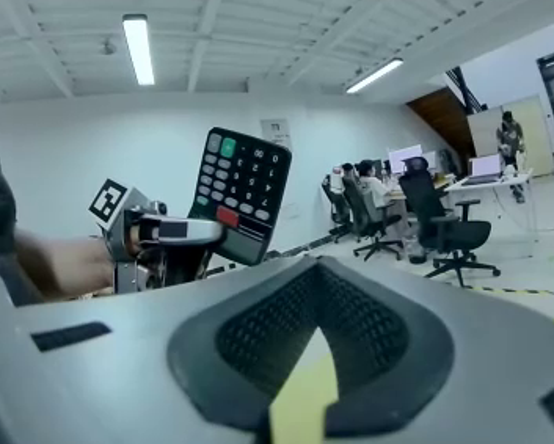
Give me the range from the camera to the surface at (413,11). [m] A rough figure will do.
1.8 m.

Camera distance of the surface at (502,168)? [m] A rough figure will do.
1.7 m.

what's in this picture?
a wrist or gripper camera view of an office, with a dark calculator held up by another gripper on the left and people at desks with monitors in the background on the right.

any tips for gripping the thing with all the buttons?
hold it gently by its edges so you don't press the keys or crack the screen.

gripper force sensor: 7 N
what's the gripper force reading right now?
the gripper force sensor reads 7 N.

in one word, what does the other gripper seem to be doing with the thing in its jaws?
holding

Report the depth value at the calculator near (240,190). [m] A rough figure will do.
0.3 m.

